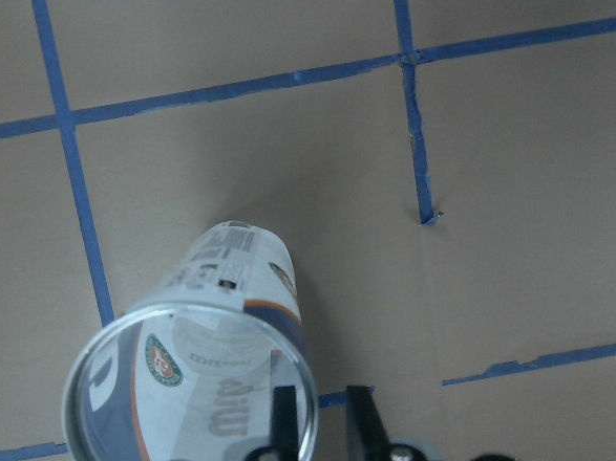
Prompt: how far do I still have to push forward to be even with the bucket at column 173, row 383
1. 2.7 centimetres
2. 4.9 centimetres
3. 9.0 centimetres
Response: 2. 4.9 centimetres

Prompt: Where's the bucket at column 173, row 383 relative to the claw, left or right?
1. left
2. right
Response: 1. left

